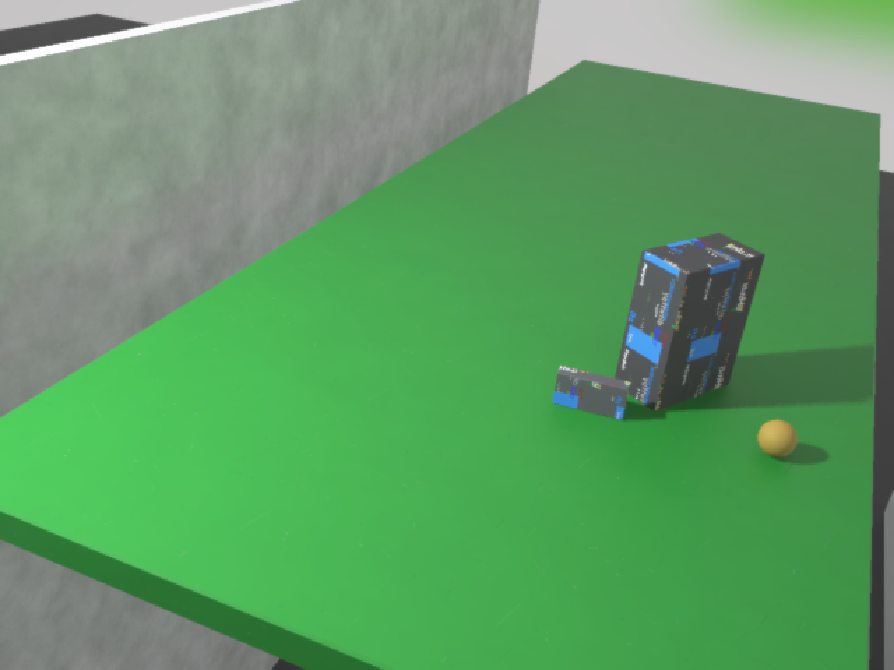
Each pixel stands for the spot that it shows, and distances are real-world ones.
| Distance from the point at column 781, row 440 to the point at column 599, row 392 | 15 cm |
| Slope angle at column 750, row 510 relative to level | 0 deg |
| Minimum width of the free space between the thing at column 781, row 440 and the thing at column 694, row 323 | 8 cm |
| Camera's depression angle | 28 deg |
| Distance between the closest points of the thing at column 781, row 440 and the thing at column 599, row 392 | 11 cm |
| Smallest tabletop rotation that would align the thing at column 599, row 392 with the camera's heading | 76 deg |
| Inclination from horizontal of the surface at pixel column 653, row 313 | 90 deg |
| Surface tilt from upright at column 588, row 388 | 1 deg |
